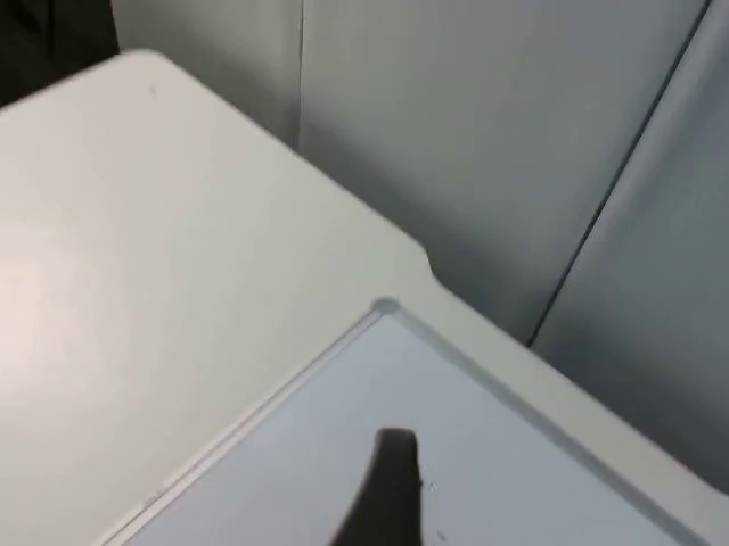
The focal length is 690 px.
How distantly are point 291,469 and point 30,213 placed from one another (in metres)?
0.404

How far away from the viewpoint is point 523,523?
591mm

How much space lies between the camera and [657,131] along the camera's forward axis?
555 mm

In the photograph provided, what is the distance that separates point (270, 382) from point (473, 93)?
335 mm

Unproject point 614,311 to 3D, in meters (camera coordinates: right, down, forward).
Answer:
(0.247, 0.018, 0.689)

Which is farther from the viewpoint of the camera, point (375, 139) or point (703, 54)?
point (375, 139)

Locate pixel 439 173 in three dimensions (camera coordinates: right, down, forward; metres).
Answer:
(0.082, -0.131, 0.757)

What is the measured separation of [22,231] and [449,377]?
18.34 inches

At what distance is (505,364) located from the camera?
2.274ft

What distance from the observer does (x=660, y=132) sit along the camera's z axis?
1.818 ft

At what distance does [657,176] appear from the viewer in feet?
1.894

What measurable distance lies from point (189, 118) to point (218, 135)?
0.046 metres

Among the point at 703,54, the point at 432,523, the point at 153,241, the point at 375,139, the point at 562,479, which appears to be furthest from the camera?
the point at 375,139

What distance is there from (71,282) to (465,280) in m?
0.431

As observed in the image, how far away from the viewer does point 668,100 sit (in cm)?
53.6

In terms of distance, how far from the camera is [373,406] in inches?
25.32

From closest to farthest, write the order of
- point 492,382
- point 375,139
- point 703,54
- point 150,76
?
point 703,54, point 492,382, point 375,139, point 150,76

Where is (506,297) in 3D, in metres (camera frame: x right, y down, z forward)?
(0.162, 0.005, 0.789)

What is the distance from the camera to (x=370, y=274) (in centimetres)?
74.7

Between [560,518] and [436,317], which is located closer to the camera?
[560,518]

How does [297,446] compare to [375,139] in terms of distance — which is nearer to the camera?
[297,446]

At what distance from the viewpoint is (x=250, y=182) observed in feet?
2.661

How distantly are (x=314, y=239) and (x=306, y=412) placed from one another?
0.216 meters
